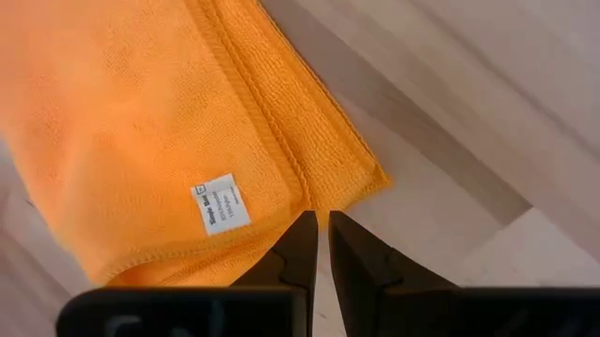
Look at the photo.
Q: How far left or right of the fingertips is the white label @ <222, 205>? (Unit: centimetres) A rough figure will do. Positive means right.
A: -5
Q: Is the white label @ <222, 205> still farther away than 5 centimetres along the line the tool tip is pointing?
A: no
